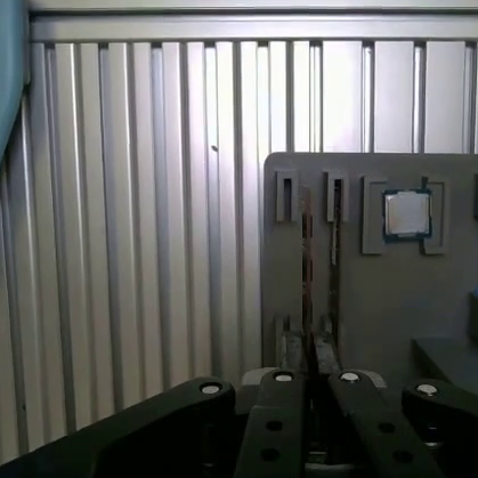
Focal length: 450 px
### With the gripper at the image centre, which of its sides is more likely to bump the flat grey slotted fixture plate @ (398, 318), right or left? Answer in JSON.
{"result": "right"}

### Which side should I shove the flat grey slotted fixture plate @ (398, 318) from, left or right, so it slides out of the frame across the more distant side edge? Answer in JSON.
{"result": "right"}

